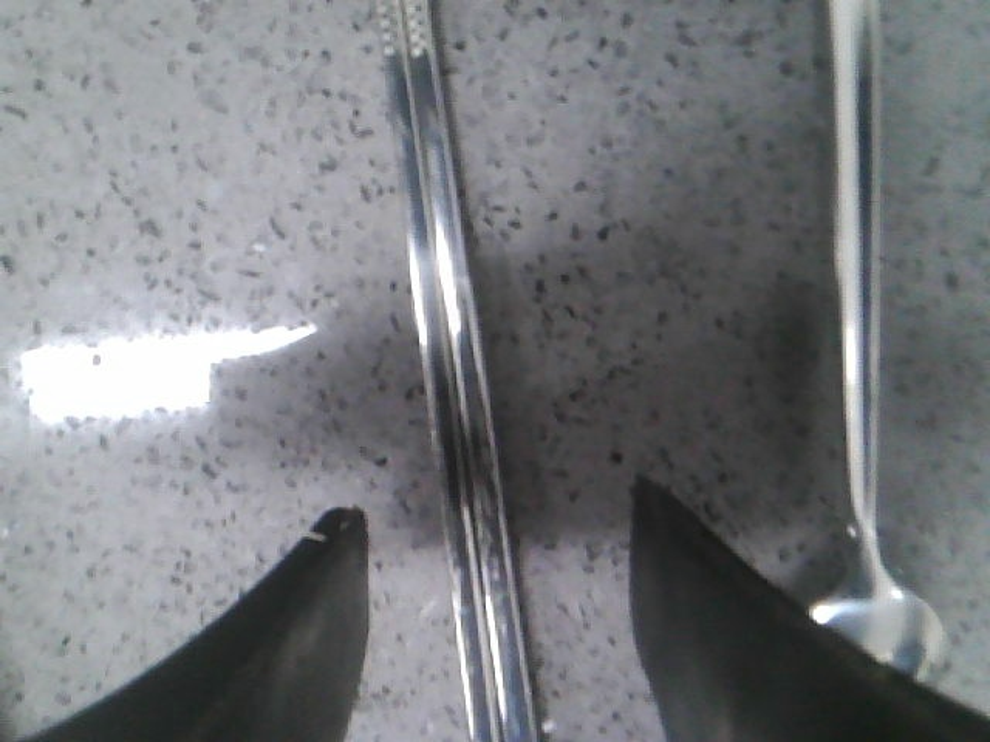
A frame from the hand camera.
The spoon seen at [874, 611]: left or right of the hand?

right

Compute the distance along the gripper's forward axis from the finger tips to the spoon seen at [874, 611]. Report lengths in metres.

~0.026 m

